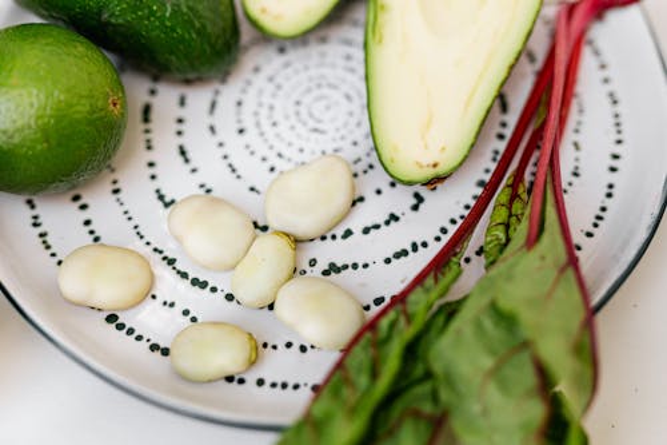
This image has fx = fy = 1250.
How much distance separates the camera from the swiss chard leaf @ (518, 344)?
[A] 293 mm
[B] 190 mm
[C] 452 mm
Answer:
A
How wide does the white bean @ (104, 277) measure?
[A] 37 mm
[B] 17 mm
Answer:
B
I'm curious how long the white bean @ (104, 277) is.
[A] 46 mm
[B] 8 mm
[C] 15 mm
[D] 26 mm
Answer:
D
